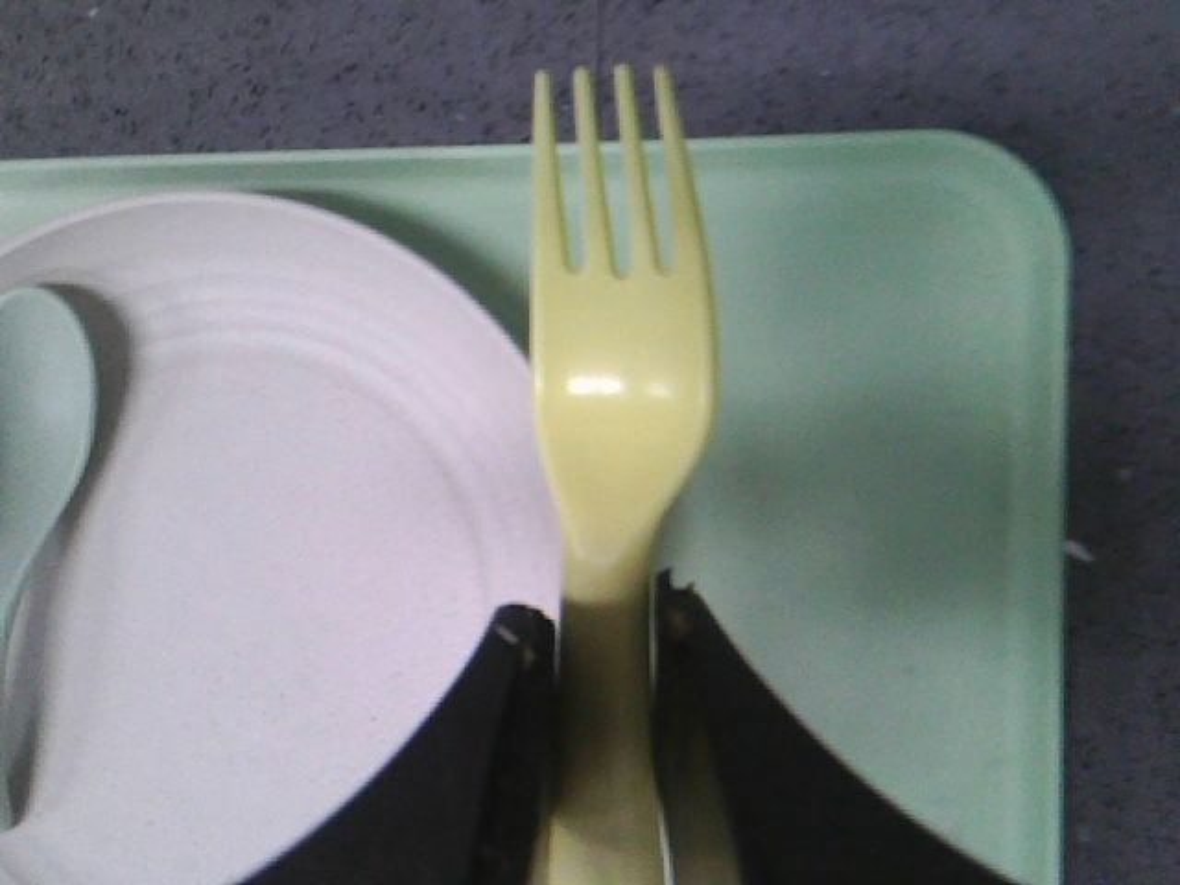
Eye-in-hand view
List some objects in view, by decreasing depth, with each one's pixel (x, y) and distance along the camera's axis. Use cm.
1. white plate: [316, 483], 24.8 cm
2. green plastic tray: [873, 515], 23.1 cm

